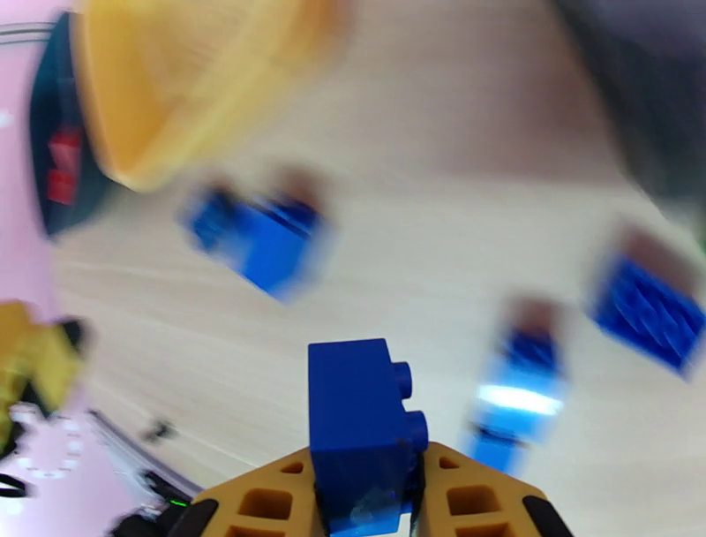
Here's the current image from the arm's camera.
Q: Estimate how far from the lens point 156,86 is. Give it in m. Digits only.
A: 0.211
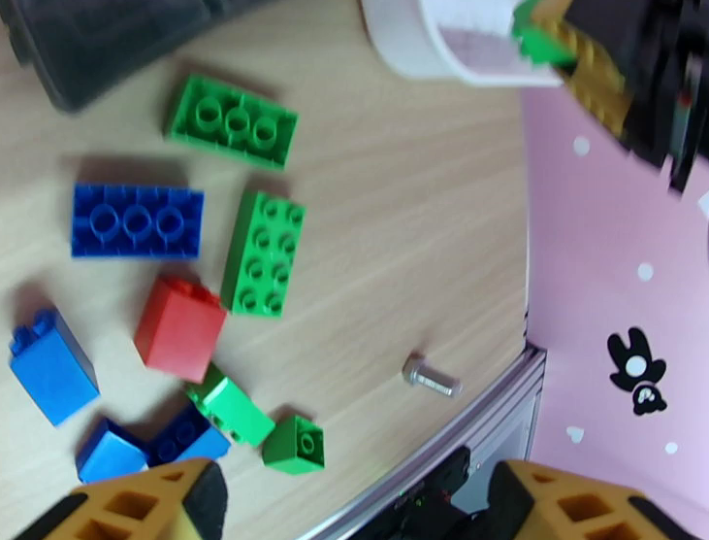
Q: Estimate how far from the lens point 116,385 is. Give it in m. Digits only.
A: 0.183
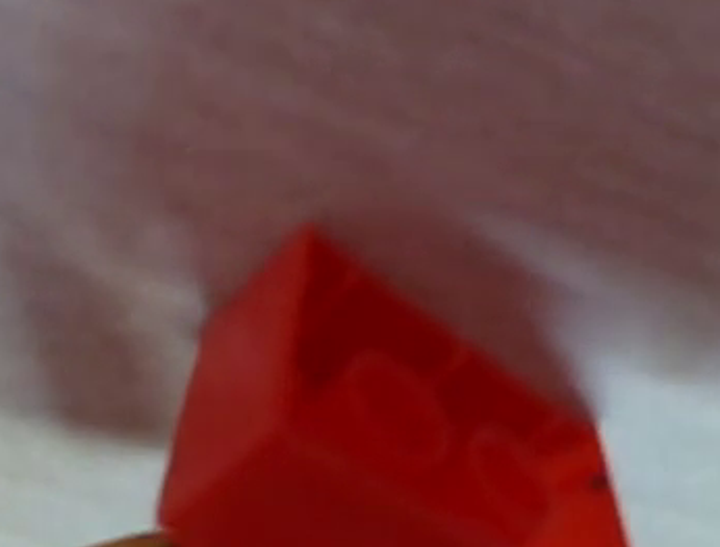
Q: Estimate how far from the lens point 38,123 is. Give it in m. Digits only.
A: 0.087
